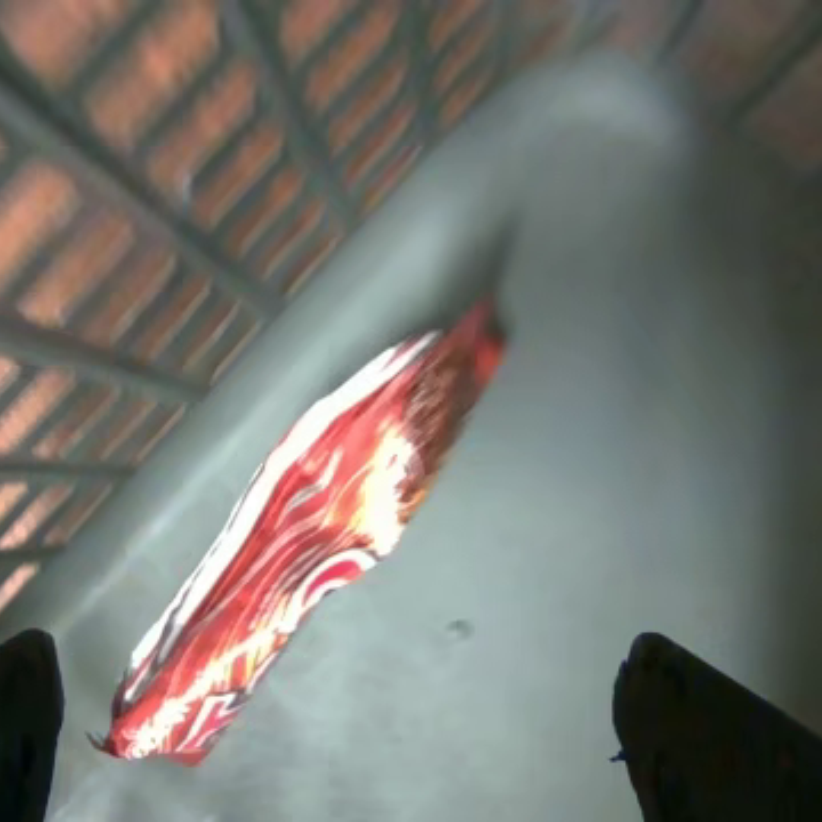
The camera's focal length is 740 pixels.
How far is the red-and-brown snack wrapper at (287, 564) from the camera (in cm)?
25.4
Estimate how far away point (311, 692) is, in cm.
25.4
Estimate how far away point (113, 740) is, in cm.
25.6
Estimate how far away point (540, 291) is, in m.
0.25
